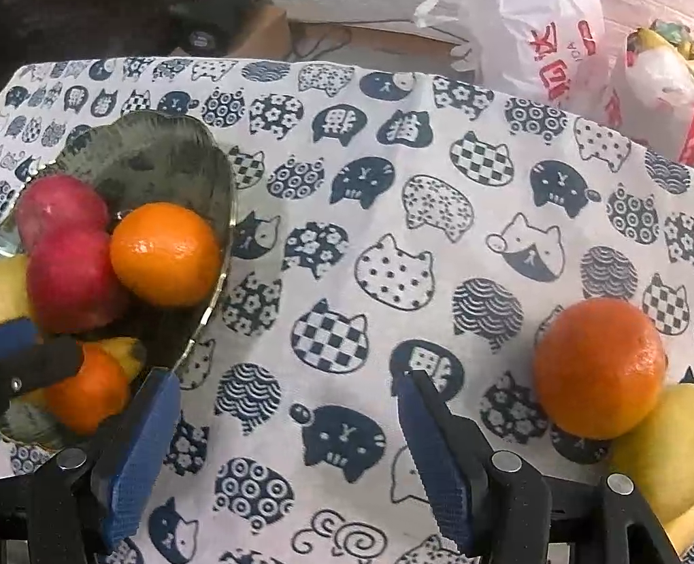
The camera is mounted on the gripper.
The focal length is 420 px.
**Question:** Is it the case that the point at column 350, row 461 lies farther from the camera than the desk @ column 373, row 186?
(A) No
(B) Yes
**Answer:** (A) No

**Question:** Give the depth of the point at column 477, row 537 relative to the camera.
(A) 2.5 inches
(B) 1.4 inches
**Answer:** (A) 2.5 inches

**Question:** How far away from the viewer does the point at column 31, row 190 sit?
(A) 9.5 inches
(B) 4.8 inches
**Answer:** (A) 9.5 inches

**Question:** Please compare the point at column 81, row 167 and the point at column 583, row 244 and say which is nearer to the camera.
(A) the point at column 81, row 167
(B) the point at column 583, row 244
**Answer:** (B) the point at column 583, row 244

**Question:** For this image, is the point at column 399, row 452 less than 4.7 inches away from the camera?
(A) No
(B) Yes
**Answer:** (A) No

**Question:** Tell me the distance between the point at column 477, row 537 and the desk @ column 373, row 186.
(A) 4.0 inches
(B) 1.0 inches
(C) 2.0 inches
(D) 7.8 inches
**Answer:** (D) 7.8 inches

**Question:** what is distance of the point at column 622, row 465 to the camera
(A) 6.0 inches
(B) 10.8 inches
**Answer:** (A) 6.0 inches

